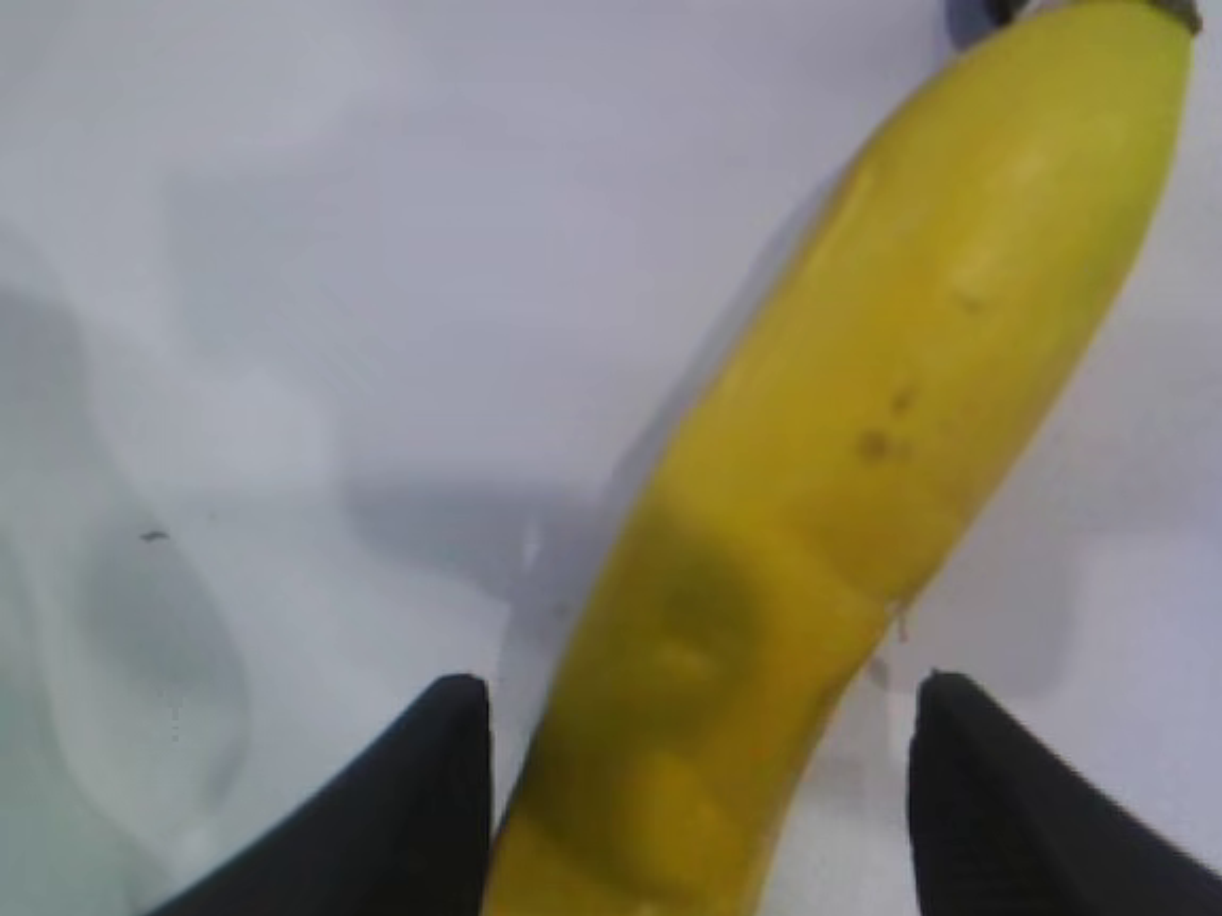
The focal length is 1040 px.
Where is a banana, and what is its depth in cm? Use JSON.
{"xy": [946, 292], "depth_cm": 10.2}
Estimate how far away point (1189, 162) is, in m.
0.125
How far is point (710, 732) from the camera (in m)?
0.109
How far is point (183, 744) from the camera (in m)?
0.175
